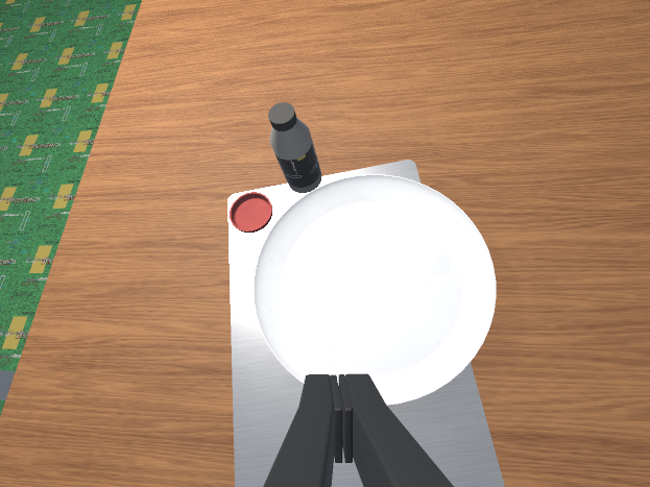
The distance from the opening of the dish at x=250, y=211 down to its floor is 1 centimeter.
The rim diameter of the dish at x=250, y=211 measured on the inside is 6 centimeters.
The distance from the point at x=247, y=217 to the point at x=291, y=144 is 13 centimeters.
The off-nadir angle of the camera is 25°.
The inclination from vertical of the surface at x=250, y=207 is 90°.
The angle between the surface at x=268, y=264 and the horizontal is 25°.
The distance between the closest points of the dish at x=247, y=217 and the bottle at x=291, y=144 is 3 centimeters.
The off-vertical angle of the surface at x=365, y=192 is 68°.
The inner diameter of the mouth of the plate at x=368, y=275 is 28 centimeters.
